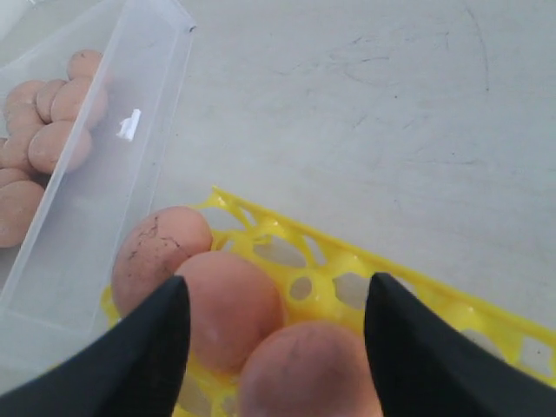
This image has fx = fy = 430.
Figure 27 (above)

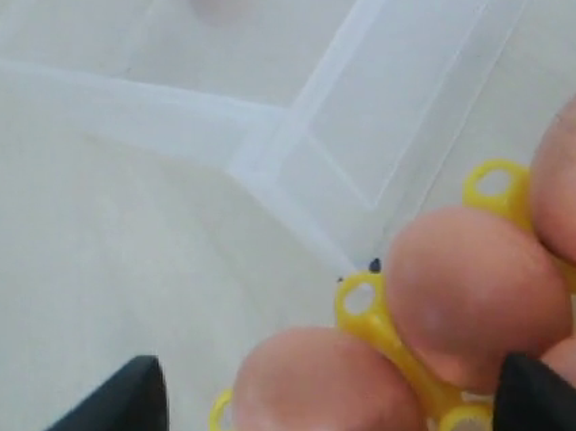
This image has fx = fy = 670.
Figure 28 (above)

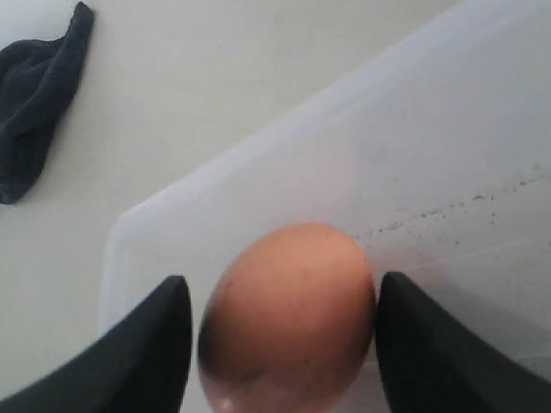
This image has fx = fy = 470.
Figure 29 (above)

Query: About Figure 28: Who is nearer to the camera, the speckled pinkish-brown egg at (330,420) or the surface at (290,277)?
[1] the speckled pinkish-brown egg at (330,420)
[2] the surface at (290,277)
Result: 1
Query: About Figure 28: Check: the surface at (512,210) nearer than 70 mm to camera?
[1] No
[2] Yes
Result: 1
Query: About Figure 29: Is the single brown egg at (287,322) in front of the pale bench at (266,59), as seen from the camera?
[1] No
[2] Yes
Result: 2
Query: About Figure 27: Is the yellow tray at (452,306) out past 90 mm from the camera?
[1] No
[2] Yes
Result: 2
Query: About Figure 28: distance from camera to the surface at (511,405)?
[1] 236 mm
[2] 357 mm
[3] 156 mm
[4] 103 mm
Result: 4
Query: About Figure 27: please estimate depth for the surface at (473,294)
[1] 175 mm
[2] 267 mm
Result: 1
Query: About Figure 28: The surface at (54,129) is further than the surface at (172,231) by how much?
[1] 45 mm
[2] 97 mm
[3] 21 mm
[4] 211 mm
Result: 2
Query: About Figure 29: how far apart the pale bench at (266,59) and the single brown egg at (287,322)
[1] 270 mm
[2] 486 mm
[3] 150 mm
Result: 3
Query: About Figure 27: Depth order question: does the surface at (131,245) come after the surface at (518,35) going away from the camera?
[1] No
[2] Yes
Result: 1
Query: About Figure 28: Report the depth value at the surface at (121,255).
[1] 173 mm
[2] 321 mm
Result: 2
